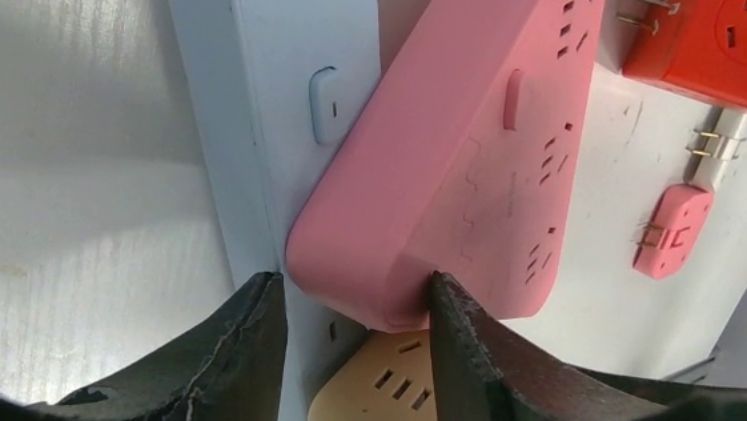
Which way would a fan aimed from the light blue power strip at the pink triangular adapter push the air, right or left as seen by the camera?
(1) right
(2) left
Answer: (1) right
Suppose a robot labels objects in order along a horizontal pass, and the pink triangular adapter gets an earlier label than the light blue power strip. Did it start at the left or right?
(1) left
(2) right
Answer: (2) right
